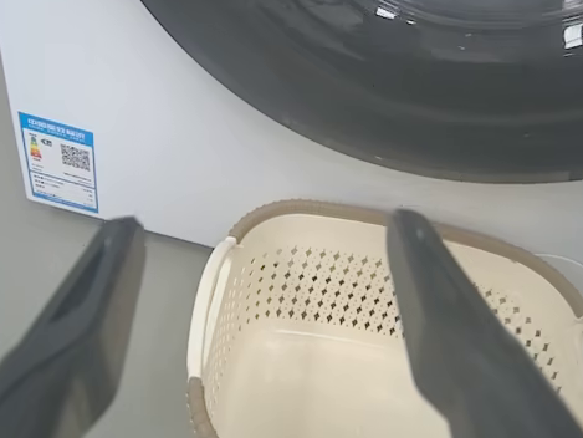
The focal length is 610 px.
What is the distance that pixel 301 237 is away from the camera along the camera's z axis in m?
0.512

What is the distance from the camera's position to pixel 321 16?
369mm

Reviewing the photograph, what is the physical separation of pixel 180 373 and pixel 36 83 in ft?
0.875

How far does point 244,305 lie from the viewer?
540 millimetres

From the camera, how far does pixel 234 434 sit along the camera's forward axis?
1.688 ft

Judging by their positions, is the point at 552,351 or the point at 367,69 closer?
the point at 367,69

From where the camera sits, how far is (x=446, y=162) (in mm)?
403

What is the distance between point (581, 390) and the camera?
1.512 feet

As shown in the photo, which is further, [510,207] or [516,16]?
[510,207]

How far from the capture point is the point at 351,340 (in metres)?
0.585

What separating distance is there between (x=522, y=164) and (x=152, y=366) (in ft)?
1.113

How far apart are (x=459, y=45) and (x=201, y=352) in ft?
0.825

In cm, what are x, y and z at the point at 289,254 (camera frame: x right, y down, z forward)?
(-0.2, 2.9, 52.5)

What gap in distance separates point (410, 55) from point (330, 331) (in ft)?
0.958

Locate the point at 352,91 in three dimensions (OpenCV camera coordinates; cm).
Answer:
(3.9, -8.1, 38.6)

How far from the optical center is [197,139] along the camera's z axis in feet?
1.591

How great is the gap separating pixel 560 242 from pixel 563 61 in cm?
19.2

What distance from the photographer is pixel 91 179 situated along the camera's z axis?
54.8 cm

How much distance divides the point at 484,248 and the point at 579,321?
3.40 inches

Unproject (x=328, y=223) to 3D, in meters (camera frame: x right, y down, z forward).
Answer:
(0.031, 0.003, 0.504)

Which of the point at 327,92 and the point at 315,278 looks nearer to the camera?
the point at 327,92
